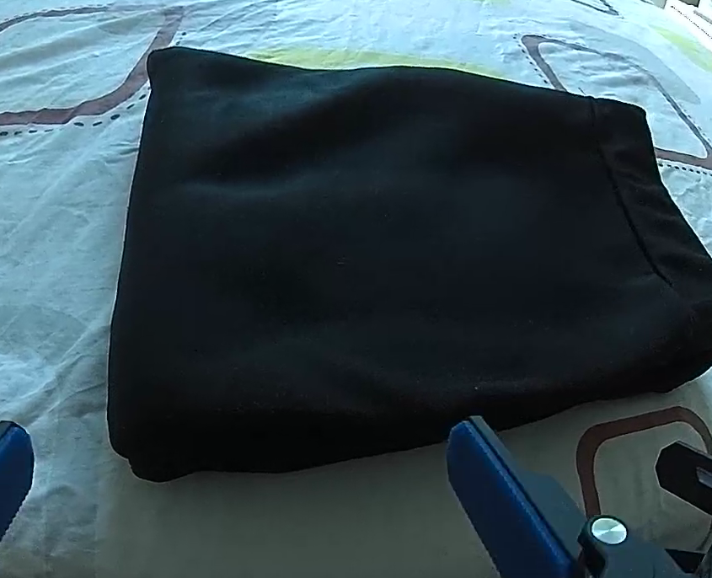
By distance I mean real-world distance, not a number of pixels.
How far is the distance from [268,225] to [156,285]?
55 mm

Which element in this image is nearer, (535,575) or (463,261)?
(535,575)

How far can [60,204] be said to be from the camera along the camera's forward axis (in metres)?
0.237

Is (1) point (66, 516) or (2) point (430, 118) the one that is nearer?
(1) point (66, 516)

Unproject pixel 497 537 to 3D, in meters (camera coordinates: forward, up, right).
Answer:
(0.090, -0.047, 0.030)

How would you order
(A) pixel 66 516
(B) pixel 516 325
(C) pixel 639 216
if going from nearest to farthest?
(A) pixel 66 516 < (B) pixel 516 325 < (C) pixel 639 216

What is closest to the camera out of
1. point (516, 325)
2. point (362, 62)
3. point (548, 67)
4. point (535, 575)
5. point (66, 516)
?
point (535, 575)

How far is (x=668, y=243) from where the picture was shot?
0.843ft

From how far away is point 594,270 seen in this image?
0.794ft

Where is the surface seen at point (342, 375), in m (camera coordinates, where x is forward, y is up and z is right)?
(0.183, -0.031, -0.004)

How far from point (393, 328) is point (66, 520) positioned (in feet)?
0.460

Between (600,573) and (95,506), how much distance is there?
0.515 ft

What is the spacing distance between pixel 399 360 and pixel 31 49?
0.399m

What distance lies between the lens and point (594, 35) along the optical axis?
0.595 metres

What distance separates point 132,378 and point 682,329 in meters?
0.254

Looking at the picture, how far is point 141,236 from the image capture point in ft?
0.662

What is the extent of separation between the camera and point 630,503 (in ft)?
0.669

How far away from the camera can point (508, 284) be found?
0.226 m

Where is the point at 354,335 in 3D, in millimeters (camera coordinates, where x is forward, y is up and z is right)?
(196, -17, 0)

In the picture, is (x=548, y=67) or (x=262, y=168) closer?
(x=262, y=168)

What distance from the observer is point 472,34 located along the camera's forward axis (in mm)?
479

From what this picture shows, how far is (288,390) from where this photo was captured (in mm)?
176

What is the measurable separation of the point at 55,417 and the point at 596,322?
0.772 feet
